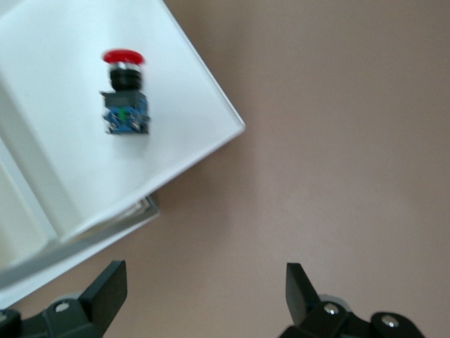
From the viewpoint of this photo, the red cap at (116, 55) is 0.254 meters away.
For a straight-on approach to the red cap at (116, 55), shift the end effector 0.092 meters left and 0.155 meters up.
